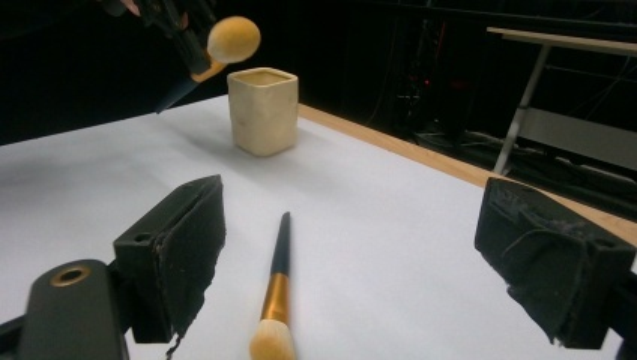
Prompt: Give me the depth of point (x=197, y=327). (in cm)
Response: approximately 25.1 cm

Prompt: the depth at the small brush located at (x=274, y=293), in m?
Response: approximately 0.263 m

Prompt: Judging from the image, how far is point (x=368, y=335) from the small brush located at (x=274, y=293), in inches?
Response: approximately 3.2 in

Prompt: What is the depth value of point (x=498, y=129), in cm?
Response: approximately 198.1 cm

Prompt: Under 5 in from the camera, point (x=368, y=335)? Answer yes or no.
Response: no

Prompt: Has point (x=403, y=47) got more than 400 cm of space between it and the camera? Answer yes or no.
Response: no

